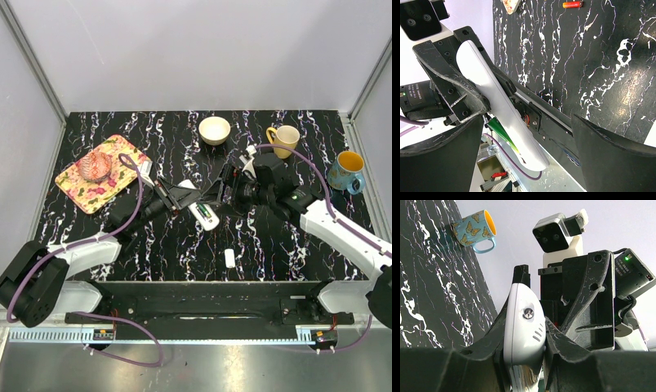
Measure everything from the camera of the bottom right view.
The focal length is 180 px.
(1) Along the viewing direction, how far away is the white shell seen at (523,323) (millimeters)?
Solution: 82 mm
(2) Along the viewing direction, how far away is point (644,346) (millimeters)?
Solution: 415 mm
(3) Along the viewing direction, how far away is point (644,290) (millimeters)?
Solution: 269 mm
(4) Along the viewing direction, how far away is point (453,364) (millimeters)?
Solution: 38 mm
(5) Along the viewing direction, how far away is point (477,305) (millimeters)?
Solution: 585 mm
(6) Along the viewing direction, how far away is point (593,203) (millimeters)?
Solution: 674 mm
